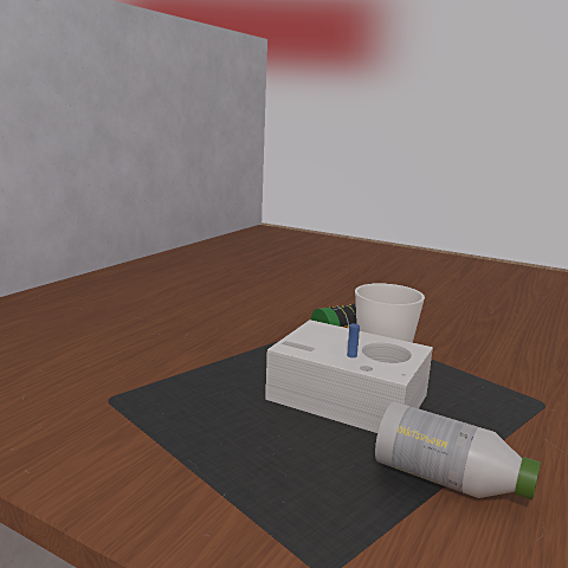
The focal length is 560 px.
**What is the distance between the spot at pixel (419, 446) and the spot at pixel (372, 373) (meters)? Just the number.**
0.097

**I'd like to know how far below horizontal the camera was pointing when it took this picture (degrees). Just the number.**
17

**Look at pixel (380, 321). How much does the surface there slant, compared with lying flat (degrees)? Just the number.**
82

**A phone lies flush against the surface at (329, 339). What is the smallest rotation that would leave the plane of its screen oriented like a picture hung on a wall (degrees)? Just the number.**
90

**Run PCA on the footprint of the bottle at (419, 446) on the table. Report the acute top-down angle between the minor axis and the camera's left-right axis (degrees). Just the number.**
60

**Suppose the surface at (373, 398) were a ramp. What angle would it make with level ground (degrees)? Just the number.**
90

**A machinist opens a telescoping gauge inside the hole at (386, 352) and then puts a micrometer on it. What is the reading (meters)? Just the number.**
0.052

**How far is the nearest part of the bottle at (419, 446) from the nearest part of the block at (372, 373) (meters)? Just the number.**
0.009

